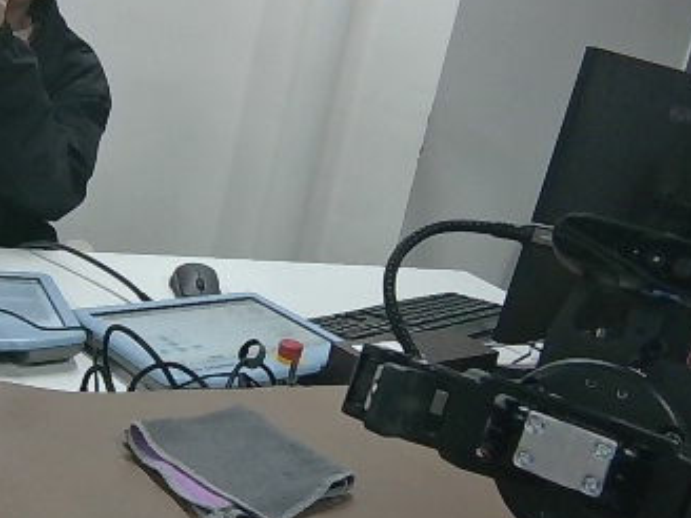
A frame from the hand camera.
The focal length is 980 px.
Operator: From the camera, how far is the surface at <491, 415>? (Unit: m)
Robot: 0.355 m
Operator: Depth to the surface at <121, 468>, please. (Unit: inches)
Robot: 25.6 in
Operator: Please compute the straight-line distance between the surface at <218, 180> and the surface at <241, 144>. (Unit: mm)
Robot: 129 mm
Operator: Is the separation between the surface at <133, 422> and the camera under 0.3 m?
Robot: no
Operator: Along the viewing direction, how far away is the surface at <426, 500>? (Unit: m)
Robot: 0.720 m
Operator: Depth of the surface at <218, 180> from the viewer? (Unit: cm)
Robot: 292.5 cm
